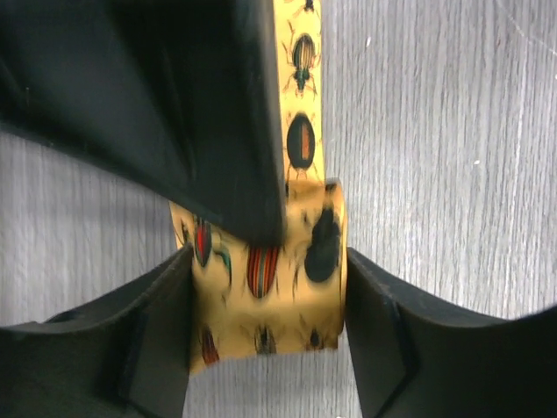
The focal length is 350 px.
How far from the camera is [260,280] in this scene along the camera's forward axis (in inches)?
4.49

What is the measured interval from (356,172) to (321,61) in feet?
0.17

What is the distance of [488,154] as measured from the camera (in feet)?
0.51

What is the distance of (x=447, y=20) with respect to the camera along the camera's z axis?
6.01 inches

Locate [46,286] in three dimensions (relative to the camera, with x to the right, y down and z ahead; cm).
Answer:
(-10.4, 3.5, 15.3)

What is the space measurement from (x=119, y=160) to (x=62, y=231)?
9.5 centimetres

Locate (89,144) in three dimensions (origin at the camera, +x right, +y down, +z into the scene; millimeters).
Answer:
(-42, -14, 77)

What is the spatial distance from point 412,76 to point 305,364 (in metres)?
0.14

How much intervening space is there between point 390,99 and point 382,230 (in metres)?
0.06

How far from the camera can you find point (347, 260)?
0.13m

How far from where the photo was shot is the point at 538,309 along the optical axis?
6.19 inches

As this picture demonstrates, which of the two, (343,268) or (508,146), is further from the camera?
(508,146)

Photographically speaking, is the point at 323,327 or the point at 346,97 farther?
the point at 346,97

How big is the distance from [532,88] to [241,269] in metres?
0.15

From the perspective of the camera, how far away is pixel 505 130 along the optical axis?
0.15 meters

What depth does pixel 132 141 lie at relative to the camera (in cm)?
7.3

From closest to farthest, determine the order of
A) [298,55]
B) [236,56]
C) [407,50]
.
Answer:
[236,56] → [298,55] → [407,50]

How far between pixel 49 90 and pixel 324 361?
0.15 m

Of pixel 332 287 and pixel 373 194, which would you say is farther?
pixel 373 194

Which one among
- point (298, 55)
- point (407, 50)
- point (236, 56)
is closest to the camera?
point (236, 56)

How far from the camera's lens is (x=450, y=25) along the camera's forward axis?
0.15 meters

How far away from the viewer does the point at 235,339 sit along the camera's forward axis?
117 mm

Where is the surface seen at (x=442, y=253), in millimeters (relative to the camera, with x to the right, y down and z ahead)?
(75, 20, 156)
